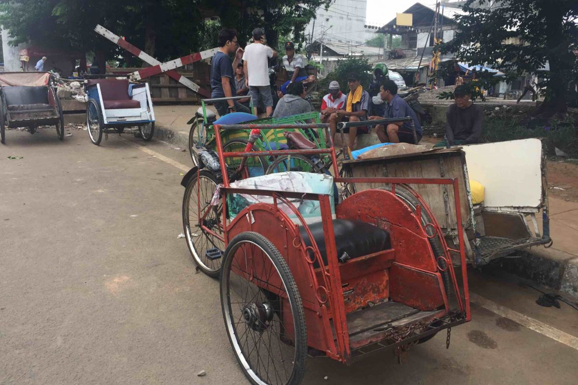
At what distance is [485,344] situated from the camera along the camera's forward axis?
2.98 metres

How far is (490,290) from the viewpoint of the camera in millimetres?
3738

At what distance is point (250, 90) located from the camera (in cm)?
714

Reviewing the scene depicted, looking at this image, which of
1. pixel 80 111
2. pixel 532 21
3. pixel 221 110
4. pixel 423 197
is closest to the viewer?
pixel 423 197

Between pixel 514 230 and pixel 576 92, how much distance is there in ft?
18.8

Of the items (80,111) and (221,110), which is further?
(80,111)

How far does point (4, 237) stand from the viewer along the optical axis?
4363 millimetres

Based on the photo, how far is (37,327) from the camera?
2.98m

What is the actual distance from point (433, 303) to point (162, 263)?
2.37m

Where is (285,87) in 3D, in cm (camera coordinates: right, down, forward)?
(-8, -222, 1004)

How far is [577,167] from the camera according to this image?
6.64m

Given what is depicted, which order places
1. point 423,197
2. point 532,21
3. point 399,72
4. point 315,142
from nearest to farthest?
point 423,197
point 315,142
point 532,21
point 399,72

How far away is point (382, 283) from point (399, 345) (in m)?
0.53

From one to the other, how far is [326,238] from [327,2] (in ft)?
48.8

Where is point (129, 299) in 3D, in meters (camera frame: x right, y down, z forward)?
(-1.14, 0.76, 3.39)

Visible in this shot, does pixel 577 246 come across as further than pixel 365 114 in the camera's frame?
No

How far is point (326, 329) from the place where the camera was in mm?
2094

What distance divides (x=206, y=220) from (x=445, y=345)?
6.36ft

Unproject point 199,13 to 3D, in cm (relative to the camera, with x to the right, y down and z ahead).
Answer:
(-271, -541, 1429)

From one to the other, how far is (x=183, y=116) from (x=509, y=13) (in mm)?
7256

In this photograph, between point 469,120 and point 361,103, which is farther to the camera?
point 361,103

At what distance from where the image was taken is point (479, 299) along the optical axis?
3.60m

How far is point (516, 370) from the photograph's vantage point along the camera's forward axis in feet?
8.87
